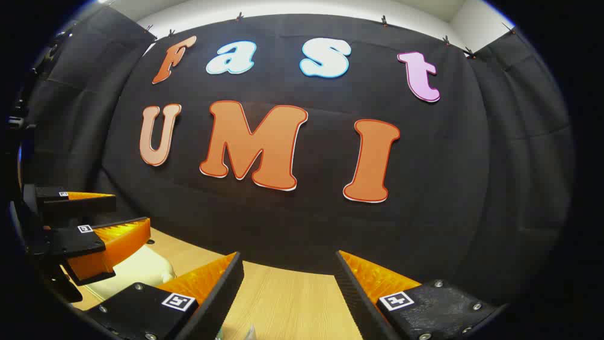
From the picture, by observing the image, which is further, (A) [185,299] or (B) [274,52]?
(B) [274,52]

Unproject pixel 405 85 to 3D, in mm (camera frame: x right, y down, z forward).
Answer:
(409, -368, 609)

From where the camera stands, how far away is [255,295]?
1.575 feet

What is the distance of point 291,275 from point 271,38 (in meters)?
1.133

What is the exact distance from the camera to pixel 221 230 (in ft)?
2.163

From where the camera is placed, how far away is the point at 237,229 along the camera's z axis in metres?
0.653

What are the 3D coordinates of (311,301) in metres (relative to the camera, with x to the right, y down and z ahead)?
(0.042, 0.482, 0.487)

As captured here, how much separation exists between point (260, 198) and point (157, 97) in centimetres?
76.0

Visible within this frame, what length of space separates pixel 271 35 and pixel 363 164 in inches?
29.80

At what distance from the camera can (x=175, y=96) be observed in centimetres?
67.0

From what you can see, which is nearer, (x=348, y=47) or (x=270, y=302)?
(x=270, y=302)

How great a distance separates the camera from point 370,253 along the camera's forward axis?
62.6cm

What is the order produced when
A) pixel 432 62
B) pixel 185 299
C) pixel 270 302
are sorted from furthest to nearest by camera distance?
pixel 432 62, pixel 270 302, pixel 185 299

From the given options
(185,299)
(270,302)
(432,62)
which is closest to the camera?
(185,299)

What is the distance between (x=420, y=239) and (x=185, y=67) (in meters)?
1.354

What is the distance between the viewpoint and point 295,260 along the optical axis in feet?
2.164

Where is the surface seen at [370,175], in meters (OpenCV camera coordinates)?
(0.228, 0.020, 0.611)

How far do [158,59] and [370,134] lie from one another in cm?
126.8

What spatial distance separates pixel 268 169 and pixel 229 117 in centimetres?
26.1

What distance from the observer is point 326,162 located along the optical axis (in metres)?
0.617

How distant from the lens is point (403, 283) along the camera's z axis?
8.5cm

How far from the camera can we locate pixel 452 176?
590mm
